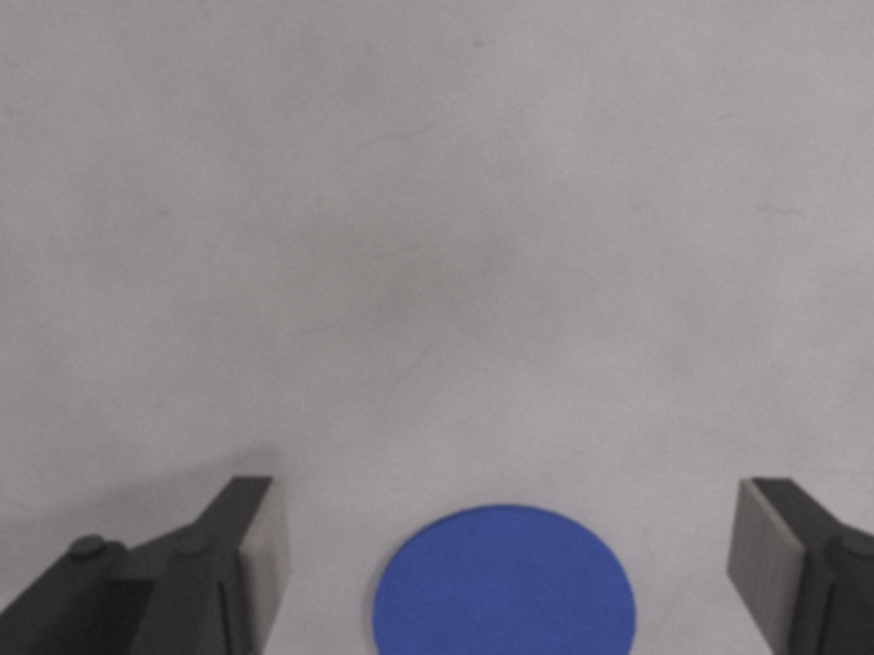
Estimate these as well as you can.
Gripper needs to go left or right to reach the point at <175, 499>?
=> Confirmed: left.
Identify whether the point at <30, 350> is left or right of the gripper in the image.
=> My answer: left.
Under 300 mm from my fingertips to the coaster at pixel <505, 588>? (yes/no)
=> Yes
